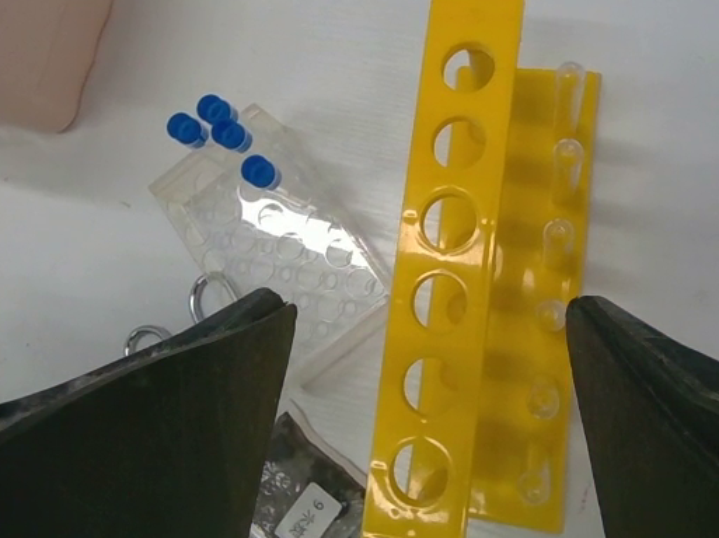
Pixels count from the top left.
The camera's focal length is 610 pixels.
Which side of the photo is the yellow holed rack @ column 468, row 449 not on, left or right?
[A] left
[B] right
A

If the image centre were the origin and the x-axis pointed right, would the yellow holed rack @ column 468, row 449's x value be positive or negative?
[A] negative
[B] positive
B

